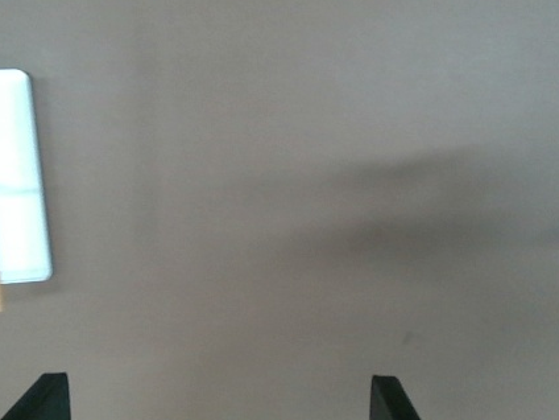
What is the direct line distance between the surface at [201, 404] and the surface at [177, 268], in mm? I get 182 mm.
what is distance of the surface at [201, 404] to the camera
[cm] About 64.5 cm.
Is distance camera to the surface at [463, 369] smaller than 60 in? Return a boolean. True
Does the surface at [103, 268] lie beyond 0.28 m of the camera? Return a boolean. True
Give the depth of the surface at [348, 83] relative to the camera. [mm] Approximately 621 mm.
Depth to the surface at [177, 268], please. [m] Looks like 0.613 m.
